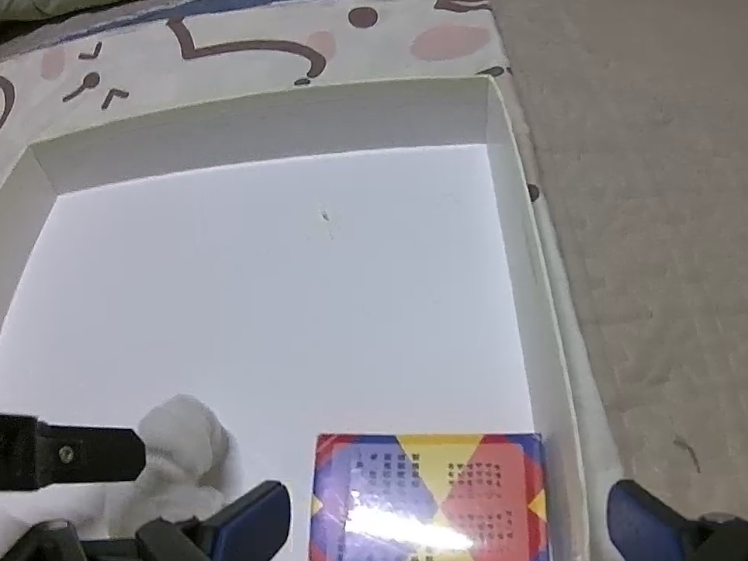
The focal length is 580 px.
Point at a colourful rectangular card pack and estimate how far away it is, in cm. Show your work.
Pixel: (431, 509)
Edges: (310, 513), (547, 513)
Span in the image = 547 - 310 = 237 px
True span ≈ 8.9 cm
Depth = focal length * true span / span in the image = 580 * 8.9 / 237 = 21.8 cm
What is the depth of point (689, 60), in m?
0.443
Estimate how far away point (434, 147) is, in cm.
34.5
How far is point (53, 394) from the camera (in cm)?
25.3
